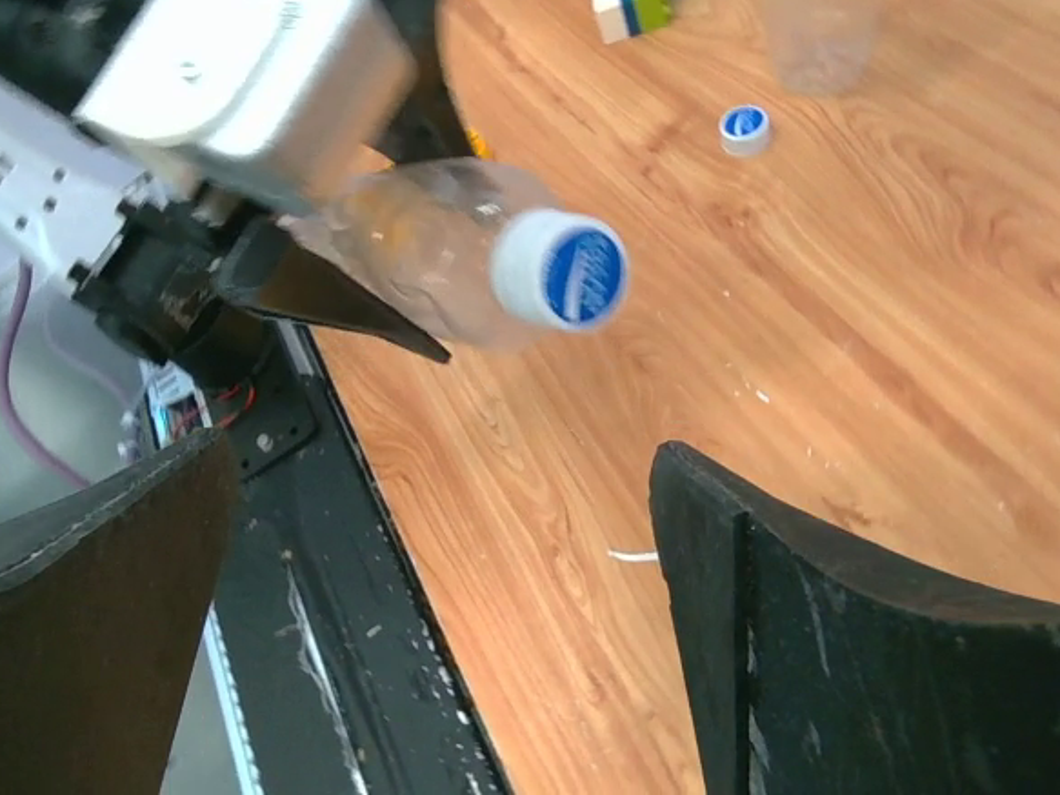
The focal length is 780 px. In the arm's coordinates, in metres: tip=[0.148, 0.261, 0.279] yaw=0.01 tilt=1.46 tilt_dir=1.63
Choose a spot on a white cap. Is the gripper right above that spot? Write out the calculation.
White cap: at (560, 257)
Going straight down, the gripper lands at: (688, 687)
Gap right in the picture ≈ 0.021 m (measured in the arm's xy plane; from this camera angle, the point appears left of the landing spot)
Gap up in the picture ≈ 0.058 m
Picture right, in the arm's axes = (cos(yaw), sin(yaw)) = (cos(0.01), sin(0.01)) = (1.000, 0.010)
Picture up, in the arm's axes = (-sin(yaw), cos(yaw)) = (-0.010, 1.000)
Move = gap right × picture right + gap up × picture up = 0.021 × (1.000, 0.010) + 0.058 × (-0.010, 1.000) = (0.020, 0.058) m
Target = tip + move = (0.148, 0.261) + (0.020, 0.058) = (0.168, 0.319) m
Length of the move = √(0.020² + 0.058²) = 0.061 m
Lined up (within 0.02 m)? 0.061 ≥ 0.02, so no
